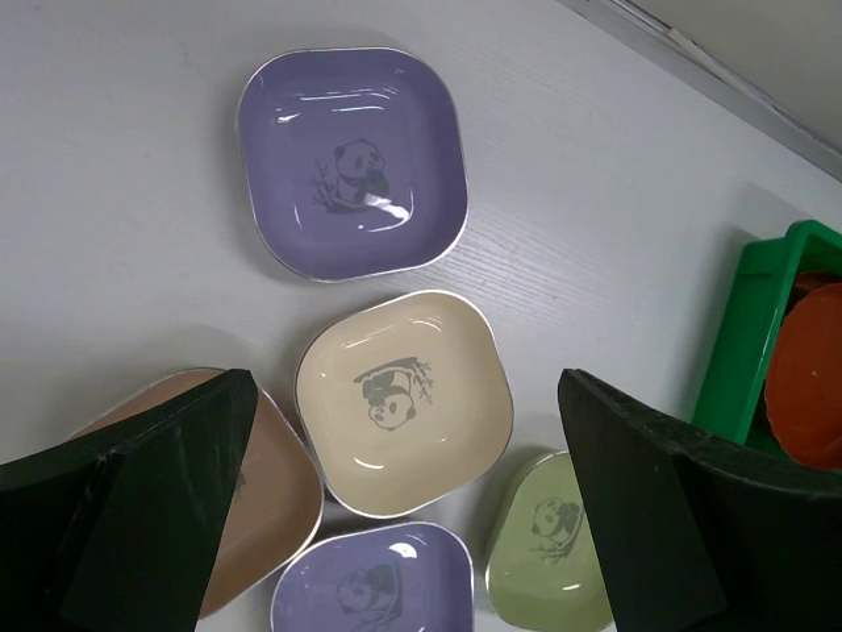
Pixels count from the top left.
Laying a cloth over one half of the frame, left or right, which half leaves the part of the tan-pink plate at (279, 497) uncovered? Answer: right
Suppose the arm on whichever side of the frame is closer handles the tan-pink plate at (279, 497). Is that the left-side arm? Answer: yes
